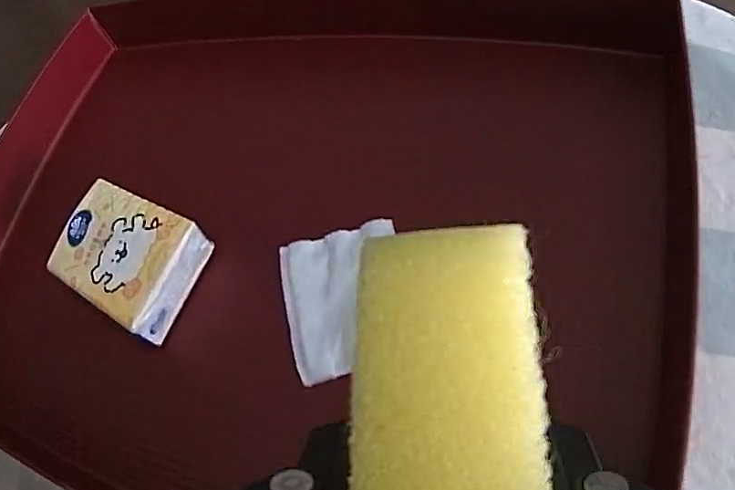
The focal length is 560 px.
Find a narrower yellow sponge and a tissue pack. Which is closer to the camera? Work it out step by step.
Narrower yellow sponge: pixel (448, 408), depth ≈ 7.5 cm
Tissue pack: pixel (130, 256), depth ≈ 20.8 cm
Comparison: 7.5 < 20.8
Answer: narrower yellow sponge
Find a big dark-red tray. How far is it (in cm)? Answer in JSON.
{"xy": [350, 115], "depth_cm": 25.7}
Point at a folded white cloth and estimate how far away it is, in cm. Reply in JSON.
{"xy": [321, 305], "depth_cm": 20.9}
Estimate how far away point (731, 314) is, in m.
0.191
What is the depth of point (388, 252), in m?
0.091
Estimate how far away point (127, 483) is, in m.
0.188
